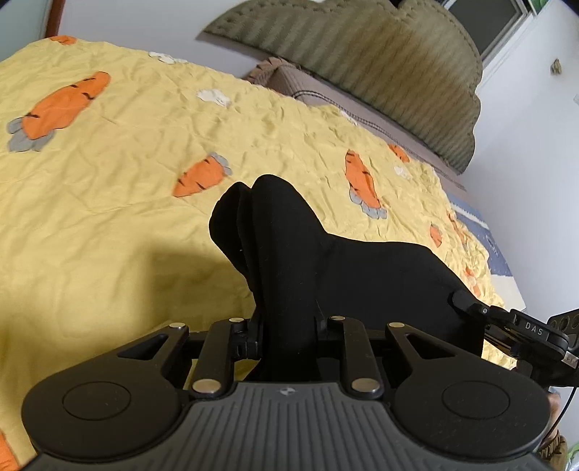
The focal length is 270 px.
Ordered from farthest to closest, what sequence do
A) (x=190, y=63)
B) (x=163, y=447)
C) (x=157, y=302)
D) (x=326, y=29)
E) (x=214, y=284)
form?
1. (x=326, y=29)
2. (x=190, y=63)
3. (x=214, y=284)
4. (x=157, y=302)
5. (x=163, y=447)

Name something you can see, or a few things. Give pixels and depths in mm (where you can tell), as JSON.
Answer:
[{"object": "black pants", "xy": [347, 268]}, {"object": "green padded headboard", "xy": [380, 69], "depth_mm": 1130}, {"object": "brown pillow", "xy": [326, 94], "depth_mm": 952}, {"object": "window", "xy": [488, 25]}, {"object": "yellow bedspread", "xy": [108, 188], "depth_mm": 236}]

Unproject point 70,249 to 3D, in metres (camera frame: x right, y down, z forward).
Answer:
(-0.191, 0.006, 0.183)

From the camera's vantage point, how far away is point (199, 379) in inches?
2.43

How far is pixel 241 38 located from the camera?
909 millimetres

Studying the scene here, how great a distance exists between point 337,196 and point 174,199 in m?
0.274

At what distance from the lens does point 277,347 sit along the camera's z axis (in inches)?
4.22

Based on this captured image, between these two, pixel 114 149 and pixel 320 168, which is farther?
pixel 320 168

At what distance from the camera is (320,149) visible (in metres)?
0.527

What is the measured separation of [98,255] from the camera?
0.198m

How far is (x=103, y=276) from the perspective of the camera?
0.628ft

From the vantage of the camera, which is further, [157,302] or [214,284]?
[214,284]

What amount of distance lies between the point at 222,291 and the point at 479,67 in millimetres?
1922

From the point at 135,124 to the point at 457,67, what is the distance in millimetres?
1709

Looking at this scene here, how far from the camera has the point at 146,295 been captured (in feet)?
0.676

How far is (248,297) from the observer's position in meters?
0.256

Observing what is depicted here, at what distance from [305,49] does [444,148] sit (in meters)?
1.287

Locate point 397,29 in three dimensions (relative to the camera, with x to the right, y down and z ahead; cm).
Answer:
(54.5, -104.3, 93.9)
